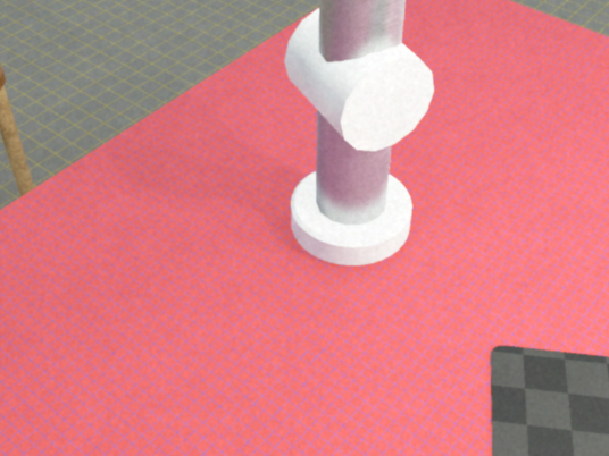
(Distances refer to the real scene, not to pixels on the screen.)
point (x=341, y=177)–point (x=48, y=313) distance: 311 millimeters
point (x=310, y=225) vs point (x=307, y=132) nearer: Point (x=310, y=225)
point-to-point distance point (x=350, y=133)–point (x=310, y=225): 147 millimeters
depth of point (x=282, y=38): 1169 millimeters
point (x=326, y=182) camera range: 834 millimeters
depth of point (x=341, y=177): 817 millimeters
